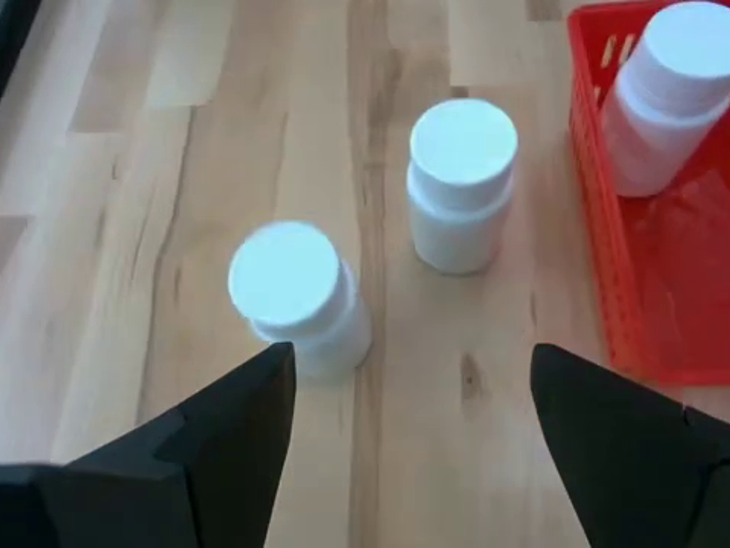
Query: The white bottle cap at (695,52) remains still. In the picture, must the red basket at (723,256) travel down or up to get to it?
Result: up
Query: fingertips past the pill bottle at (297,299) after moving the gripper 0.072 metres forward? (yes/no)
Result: yes
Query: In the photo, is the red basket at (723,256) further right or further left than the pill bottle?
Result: right
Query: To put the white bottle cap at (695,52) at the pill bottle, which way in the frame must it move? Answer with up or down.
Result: down
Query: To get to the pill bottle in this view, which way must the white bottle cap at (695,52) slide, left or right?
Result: left
